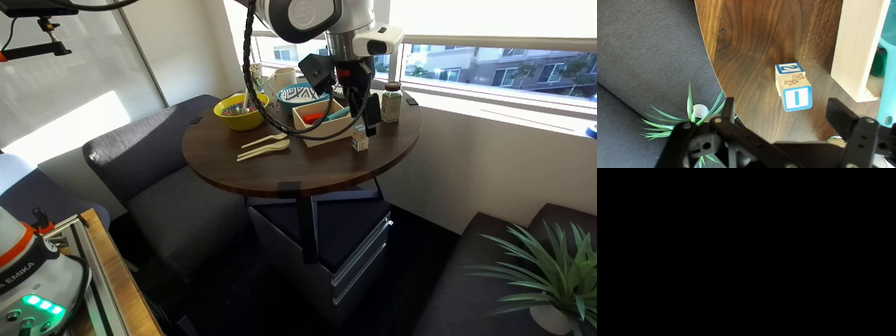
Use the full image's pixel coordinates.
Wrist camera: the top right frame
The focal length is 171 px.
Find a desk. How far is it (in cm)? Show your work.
Pixel: (753, 76)
Edges: (720, 85), (835, 42)
Apparent span = sqrt((835 - 720)**2 + (85 - 42)**2) = 123 px
True span ~ 15.7 cm
Distance from the camera = focal length * true span / apparent span = 171 * 15.7 / 123 = 21.8 cm
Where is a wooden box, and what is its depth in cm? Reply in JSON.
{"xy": [856, 51], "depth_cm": 17.3}
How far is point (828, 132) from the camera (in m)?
0.288
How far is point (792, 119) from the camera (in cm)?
27.1
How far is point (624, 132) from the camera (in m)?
0.940
